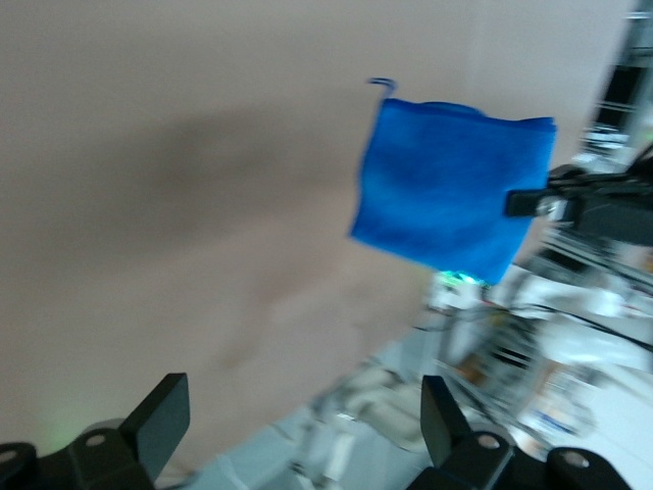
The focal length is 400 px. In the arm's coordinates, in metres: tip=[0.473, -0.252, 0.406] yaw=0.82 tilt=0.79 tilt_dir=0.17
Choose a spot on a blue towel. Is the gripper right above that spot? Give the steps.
Blue towel: pixel (443, 163)
Spot straight below the gripper: (89, 163)
Error right in the image ≈ 0.250 m
Error up in the image ≈ 0.017 m
Image right, in the arm's axes = (cos(yaw), sin(yaw)) = (cos(0.82), sin(0.82)) = (0.682, 0.731)
Image up, in the arm's axes = (-sin(yaw), cos(yaw)) = (-0.731, 0.682)
Move = error right · image right + error up · image up = 0.250 · (0.682, 0.731) + 0.017 · (-0.731, 0.682) = (0.158, 0.194) m
Goal = tip + move = (0.473, -0.252) + (0.158, 0.194) = (0.631, -0.058) m
Distance to move = √(0.158² + 0.194²) = 0.250 m
Lined up (within 0.02 m)? 0.250 ≥ 0.02, so no
